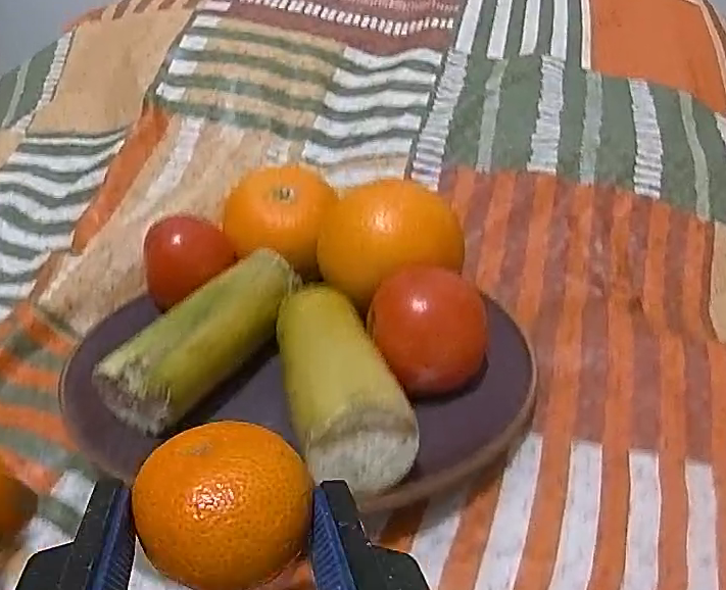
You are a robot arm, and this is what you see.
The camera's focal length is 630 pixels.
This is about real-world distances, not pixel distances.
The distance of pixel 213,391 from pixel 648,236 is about 24.6 cm.
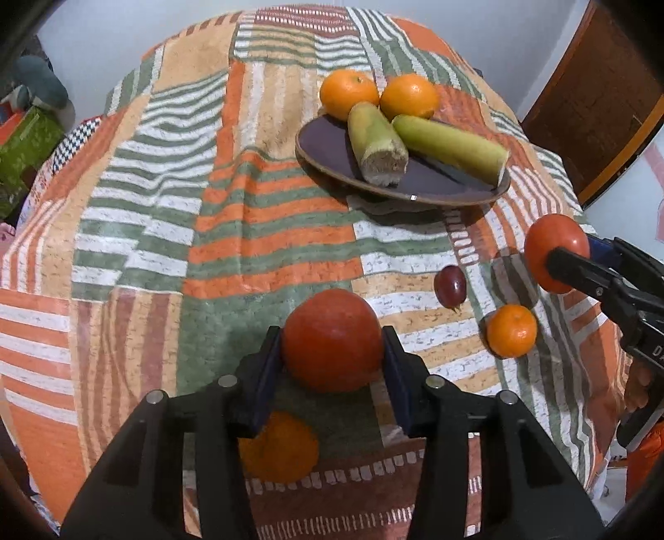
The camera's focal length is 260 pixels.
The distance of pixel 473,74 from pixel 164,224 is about 58.0 cm.
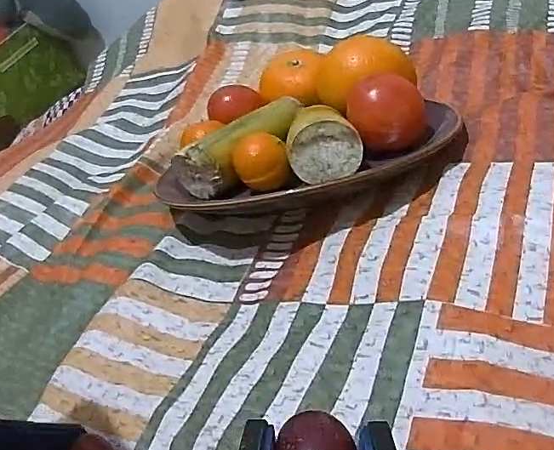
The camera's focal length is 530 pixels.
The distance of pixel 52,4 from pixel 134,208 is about 142.7 cm.
